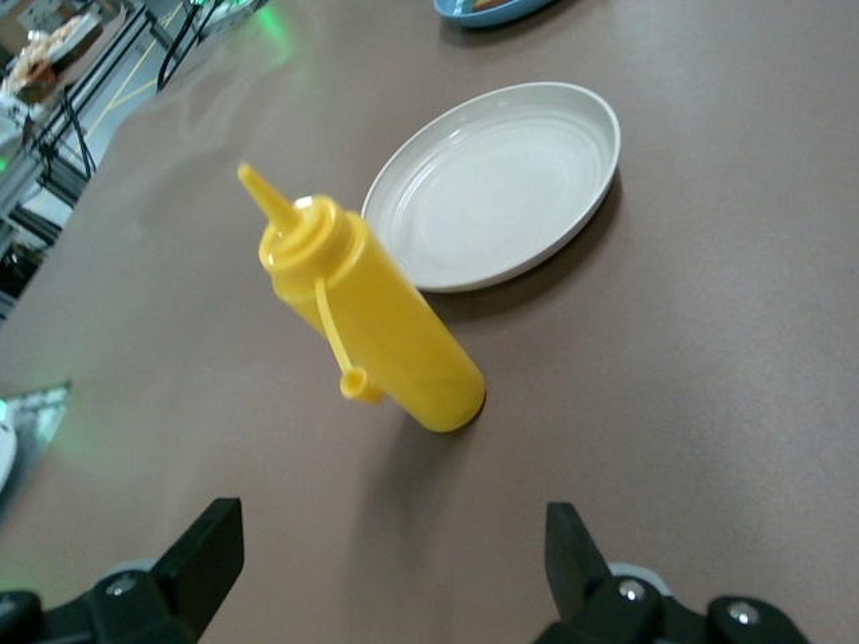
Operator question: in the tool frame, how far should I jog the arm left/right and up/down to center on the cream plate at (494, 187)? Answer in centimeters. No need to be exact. It's 6 centimeters to the right and 14 centimeters up in the gripper's frame.
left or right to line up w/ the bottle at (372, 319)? Pretty sure it's left.
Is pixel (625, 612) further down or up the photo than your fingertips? Pixel (625, 612) is further down in the photo.
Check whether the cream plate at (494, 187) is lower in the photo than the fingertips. No.
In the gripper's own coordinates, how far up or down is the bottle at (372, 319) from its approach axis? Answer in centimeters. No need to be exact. The gripper's vertical error to the bottle at (372, 319), expressed in its own frame, is 5 centimeters up.
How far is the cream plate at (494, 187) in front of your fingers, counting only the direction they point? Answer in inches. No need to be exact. 10 inches more.
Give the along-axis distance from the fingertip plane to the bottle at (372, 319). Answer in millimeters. 62 millimeters ahead.
